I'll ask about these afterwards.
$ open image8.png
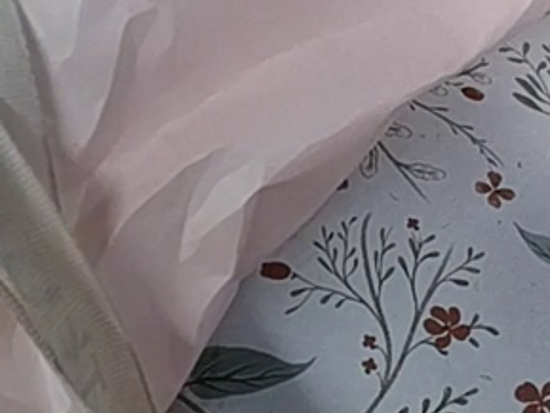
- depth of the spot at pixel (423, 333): 17.1 cm
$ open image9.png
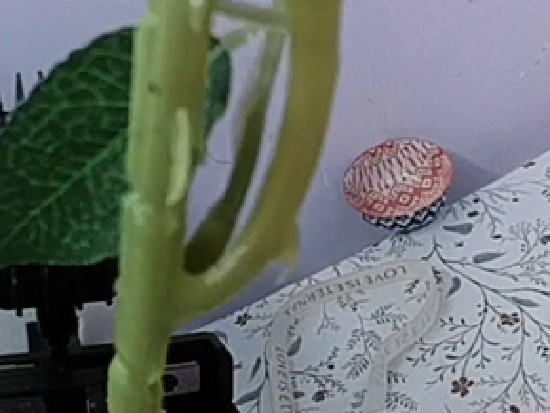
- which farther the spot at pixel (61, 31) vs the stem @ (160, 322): The spot at pixel (61, 31)
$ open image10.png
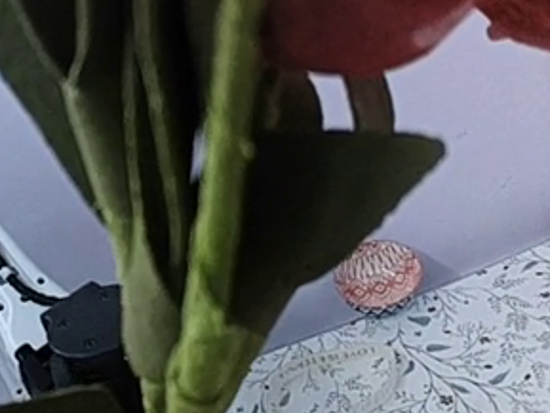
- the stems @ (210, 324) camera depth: 6.4 cm
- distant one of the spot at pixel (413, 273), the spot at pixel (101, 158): The spot at pixel (413, 273)
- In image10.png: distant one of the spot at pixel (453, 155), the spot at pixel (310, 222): The spot at pixel (453, 155)
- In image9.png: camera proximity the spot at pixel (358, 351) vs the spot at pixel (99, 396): The spot at pixel (99, 396)
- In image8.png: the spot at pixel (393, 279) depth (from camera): 17.9 cm
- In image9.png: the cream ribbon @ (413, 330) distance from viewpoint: 52.3 cm
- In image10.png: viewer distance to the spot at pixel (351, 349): 80.5 cm
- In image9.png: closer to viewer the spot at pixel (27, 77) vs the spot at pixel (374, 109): The spot at pixel (27, 77)
